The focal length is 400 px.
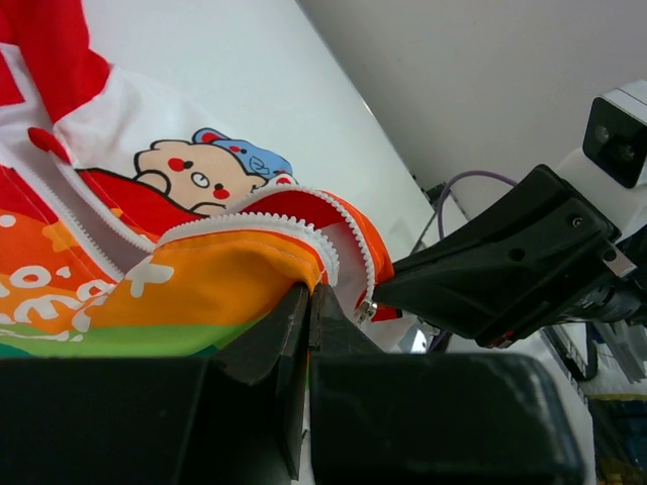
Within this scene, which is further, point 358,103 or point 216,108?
point 358,103

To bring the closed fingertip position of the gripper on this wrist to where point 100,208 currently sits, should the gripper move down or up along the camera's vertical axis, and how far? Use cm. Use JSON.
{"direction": "up", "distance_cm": 4.4}

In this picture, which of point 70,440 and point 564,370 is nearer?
point 70,440

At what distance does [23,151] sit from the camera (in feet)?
0.883

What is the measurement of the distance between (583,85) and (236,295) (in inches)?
27.56

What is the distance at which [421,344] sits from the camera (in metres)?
0.506

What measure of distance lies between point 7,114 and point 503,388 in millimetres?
355

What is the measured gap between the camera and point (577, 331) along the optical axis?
1.088 metres

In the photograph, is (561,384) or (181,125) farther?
(561,384)

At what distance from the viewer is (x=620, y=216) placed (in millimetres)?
208

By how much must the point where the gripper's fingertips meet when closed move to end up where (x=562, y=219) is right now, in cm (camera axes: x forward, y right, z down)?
(5.9, 13.1, -3.2)

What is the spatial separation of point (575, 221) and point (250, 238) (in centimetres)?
17.2

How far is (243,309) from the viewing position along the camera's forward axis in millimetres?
140

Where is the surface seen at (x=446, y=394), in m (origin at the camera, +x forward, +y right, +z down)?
(0.032, 0.010, 0.012)

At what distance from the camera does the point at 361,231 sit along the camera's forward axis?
0.642 feet

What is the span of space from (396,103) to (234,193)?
21.98 inches

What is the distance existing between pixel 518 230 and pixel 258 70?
40.8 centimetres

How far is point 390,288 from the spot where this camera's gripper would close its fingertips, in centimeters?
8.2

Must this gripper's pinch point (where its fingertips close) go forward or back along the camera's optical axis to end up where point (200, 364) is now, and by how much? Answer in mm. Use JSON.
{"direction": "back", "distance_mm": 112}

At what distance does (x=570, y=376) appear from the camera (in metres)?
0.912

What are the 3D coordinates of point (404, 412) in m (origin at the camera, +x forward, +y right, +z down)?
(0.031, 0.006, 0.013)

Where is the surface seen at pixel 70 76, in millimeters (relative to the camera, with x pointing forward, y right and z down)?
(291, -191, -128)

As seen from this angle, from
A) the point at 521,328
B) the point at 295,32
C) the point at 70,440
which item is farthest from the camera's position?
the point at 295,32

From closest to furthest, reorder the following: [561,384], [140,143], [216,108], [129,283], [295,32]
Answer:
[129,283], [140,143], [216,108], [295,32], [561,384]

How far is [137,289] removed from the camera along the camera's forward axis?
0.147 meters

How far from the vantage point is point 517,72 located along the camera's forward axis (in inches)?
25.49

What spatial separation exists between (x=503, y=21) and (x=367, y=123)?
264 millimetres
